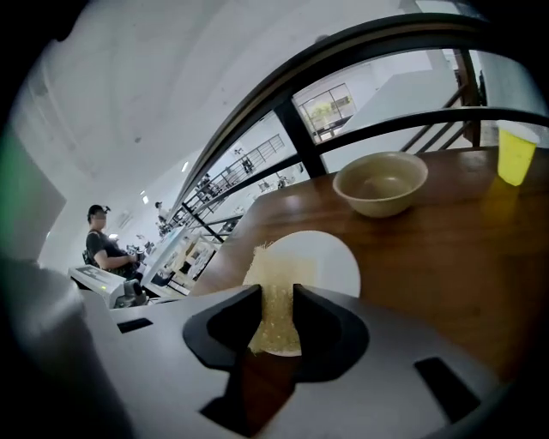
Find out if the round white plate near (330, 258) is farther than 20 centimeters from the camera No
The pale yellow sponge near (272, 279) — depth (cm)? 10.4 centimeters
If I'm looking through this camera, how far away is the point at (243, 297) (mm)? 77 millimeters
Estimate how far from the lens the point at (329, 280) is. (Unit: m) 0.124 meters
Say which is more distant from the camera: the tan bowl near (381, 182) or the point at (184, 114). The point at (184, 114)
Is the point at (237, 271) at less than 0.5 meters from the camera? Yes
